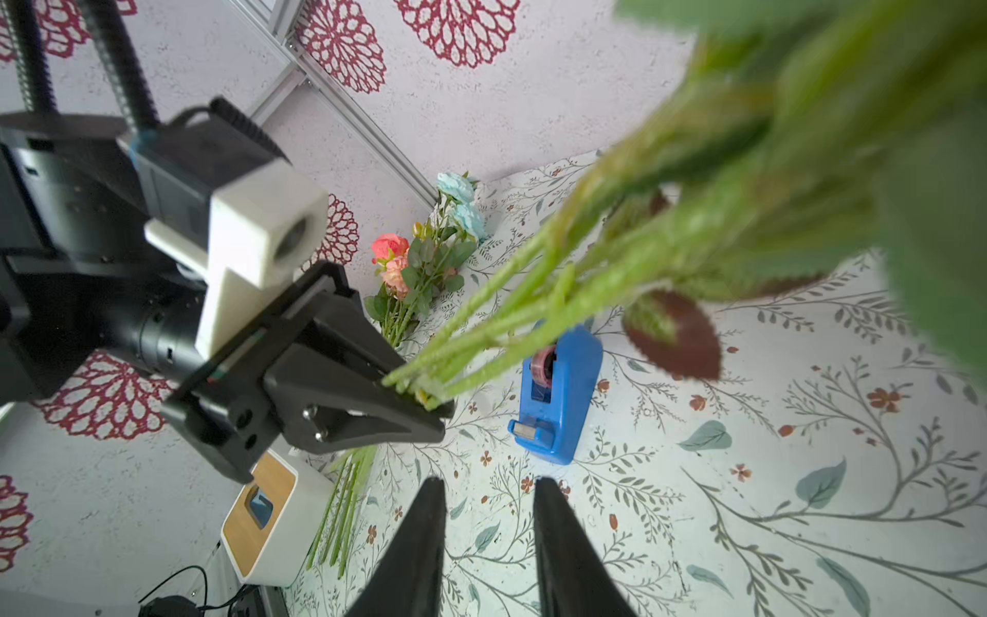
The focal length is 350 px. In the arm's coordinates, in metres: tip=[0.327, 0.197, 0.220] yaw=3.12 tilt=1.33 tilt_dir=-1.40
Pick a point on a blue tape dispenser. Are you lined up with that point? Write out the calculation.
Blue tape dispenser: pixel (555, 389)
Spot straight below the gripper: (707, 600)
Gap right in the image ≈ -0.055 m
Gap up in the image ≈ 0.133 m
Image right, in the arm's axes = (cos(yaw), sin(yaw)) = (cos(3.12), sin(3.12)) = (-1.000, 0.022)
Image up, in the arm's axes = (-sin(yaw), cos(yaw)) = (-0.022, -1.000)
Move = gap right × image right + gap up × image up = -0.055 × (-1.000, 0.022) + 0.133 × (-0.022, -1.000) = (0.052, -0.134) m
New position = tip + move = (0.327, 0.197) + (0.052, -0.134) = (0.379, 0.063) m
Length of the move = √(0.052² + (-0.134)²) = 0.144 m
Lined up (within 0.02 m)? 0.144 ≥ 0.02, so no
